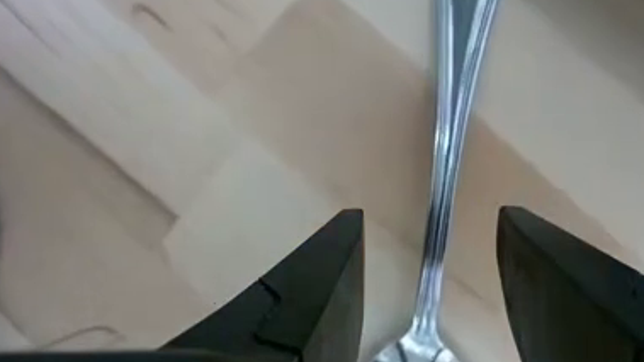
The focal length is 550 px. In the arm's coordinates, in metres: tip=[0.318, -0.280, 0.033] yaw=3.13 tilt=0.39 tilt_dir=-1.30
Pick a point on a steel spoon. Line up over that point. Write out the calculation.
Steel spoon: pixel (447, 97)
Going straight down, the gripper lands at: (446, 219)
Error right in the picture ≈ 0.001 m
Error up in the picture ≈ 0.032 m
Picture right, in the arm's axes = (cos(yaw), sin(yaw)) = (cos(3.13), sin(3.13)) = (-1.000, 0.012)
Picture up, in the arm's axes = (-sin(yaw), cos(yaw)) = (-0.012, -1.000)
Move = error right × picture right + error up × picture up = 0.001 × (-1.000, 0.012) + 0.032 × (-0.012, -1.000) = (-0.001, -0.032) m
Goal = tip + move = (0.318, -0.280) + (-0.001, -0.032) = (0.317, -0.312) m
Length of the move = √((-0.001)² + (-0.032)²) = 0.032 m
Lined up before the move (within 0.02 m)? 0.032 ≥ 0.02, so no
